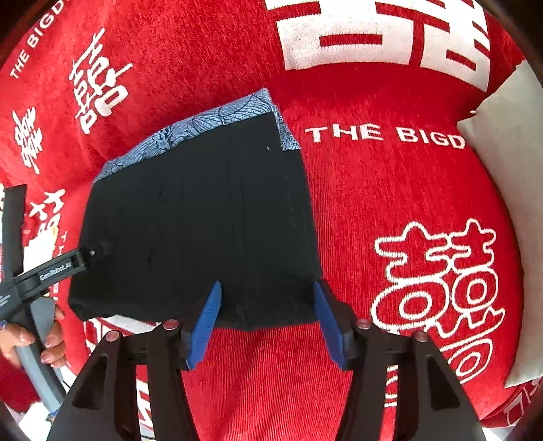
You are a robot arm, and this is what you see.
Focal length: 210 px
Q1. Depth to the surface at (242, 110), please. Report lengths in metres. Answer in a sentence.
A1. In camera coordinates, the surface at (242, 110) has a depth of 0.164 m.

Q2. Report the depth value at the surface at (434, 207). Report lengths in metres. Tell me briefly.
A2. The surface at (434, 207) sits 0.158 m from the camera.

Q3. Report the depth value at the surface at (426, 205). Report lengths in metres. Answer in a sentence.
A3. The camera is separated from the surface at (426, 205) by 0.161 m.

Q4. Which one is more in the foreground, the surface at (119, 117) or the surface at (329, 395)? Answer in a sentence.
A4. Of the two, the surface at (119, 117) and the surface at (329, 395), the one nearest the camera is the surface at (329, 395).

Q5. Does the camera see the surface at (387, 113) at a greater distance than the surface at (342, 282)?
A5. Yes

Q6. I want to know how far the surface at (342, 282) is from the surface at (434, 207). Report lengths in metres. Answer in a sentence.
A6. The distance separating the surface at (342, 282) and the surface at (434, 207) is roughly 0.123 m.

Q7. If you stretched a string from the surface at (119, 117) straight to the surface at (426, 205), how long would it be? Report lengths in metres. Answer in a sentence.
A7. The direct distance between the surface at (119, 117) and the surface at (426, 205) works out to 0.411 m.

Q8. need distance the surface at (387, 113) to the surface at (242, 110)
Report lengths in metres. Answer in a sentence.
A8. Measured in 3D, the distance from the surface at (387, 113) to the surface at (242, 110) is 0.186 m.

